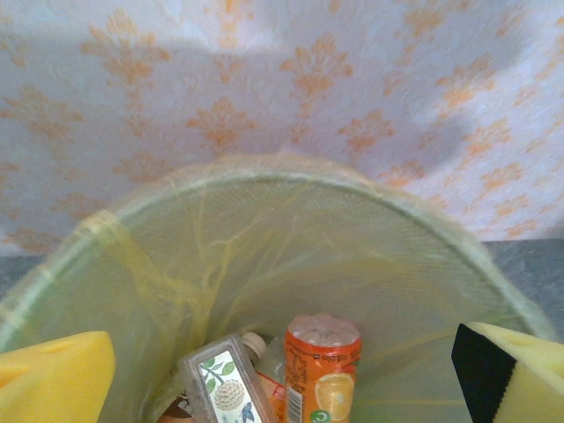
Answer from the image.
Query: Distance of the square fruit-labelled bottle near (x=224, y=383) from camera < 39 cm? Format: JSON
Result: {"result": true}
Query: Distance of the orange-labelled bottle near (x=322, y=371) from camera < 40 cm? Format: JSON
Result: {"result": true}
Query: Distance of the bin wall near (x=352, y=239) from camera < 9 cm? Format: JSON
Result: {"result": false}
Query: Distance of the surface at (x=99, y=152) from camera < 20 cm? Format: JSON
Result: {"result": false}
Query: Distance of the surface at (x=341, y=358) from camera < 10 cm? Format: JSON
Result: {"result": false}
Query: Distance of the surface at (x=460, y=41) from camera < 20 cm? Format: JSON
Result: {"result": false}
